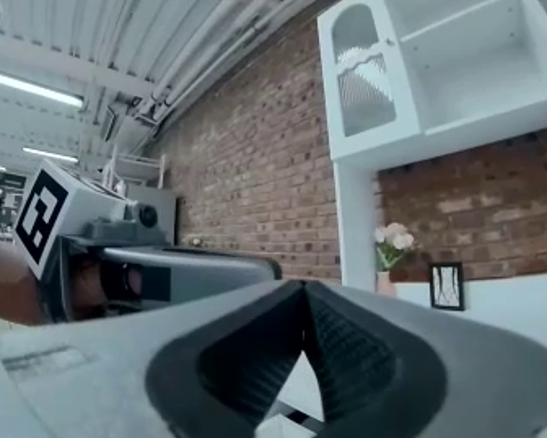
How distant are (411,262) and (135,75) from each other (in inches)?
141.08

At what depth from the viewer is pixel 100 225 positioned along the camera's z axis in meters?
0.159

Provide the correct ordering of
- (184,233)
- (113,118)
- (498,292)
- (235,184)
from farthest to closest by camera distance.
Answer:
(113,118) → (184,233) → (235,184) → (498,292)

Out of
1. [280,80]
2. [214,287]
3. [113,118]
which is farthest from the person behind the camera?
[113,118]

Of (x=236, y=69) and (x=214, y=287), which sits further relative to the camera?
(x=236, y=69)

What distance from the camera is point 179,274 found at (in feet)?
0.455

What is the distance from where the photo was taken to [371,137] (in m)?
0.662

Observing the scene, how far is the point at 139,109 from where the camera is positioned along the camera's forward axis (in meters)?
2.933

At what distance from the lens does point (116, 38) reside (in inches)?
78.78

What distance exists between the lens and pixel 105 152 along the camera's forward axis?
4.939 m

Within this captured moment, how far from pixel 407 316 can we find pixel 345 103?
80.2 cm

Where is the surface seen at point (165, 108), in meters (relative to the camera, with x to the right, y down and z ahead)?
(-1.355, -1.273, 2.695)

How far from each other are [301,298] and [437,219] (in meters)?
0.914

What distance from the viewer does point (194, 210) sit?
2374 millimetres

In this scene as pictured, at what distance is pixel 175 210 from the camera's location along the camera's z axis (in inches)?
102.79

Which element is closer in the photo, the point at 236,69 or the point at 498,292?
the point at 498,292

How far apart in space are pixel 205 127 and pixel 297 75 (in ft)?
4.145

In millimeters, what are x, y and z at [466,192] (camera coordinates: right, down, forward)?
(680, -58, 723)

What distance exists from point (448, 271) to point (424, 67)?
0.726 m

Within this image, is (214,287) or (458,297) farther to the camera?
(458,297)

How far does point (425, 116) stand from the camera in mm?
594

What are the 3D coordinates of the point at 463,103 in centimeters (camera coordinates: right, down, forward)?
(65.9, -36.9, 63.7)

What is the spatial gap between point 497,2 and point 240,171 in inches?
68.37
